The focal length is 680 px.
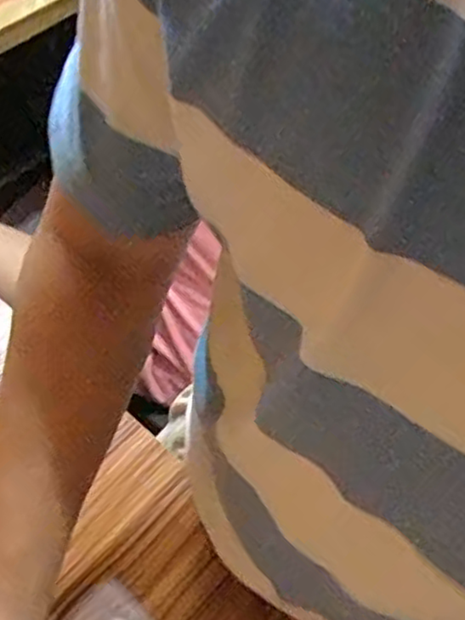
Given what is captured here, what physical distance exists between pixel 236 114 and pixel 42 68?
2.747 ft

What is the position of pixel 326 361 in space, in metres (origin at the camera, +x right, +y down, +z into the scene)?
(0.035, 0.020, 0.258)

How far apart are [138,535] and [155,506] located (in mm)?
27

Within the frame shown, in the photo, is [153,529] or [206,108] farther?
[153,529]

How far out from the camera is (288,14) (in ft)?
0.693

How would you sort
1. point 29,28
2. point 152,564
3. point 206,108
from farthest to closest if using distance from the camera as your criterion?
point 29,28
point 152,564
point 206,108

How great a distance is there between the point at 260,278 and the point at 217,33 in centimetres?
9.4

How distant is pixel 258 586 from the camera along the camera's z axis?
1.397ft

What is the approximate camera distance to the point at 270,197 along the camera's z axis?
0.840 ft

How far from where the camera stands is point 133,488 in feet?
1.740

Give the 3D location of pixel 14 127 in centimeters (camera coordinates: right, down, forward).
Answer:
(-32.1, -26.6, 99.3)

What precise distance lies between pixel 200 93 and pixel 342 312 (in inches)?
3.76

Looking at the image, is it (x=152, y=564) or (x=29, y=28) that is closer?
(x=152, y=564)

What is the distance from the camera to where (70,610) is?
0.466 metres

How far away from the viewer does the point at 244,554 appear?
42.9 centimetres

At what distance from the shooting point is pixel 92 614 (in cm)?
46.4

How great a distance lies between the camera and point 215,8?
227mm

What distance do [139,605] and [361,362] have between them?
0.318 m

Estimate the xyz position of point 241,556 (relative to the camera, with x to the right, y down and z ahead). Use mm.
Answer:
(6, 161, 433)

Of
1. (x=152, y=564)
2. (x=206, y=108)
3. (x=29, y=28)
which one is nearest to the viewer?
(x=206, y=108)

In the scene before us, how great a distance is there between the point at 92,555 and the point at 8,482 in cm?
13.2

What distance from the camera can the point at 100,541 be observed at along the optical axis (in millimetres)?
504
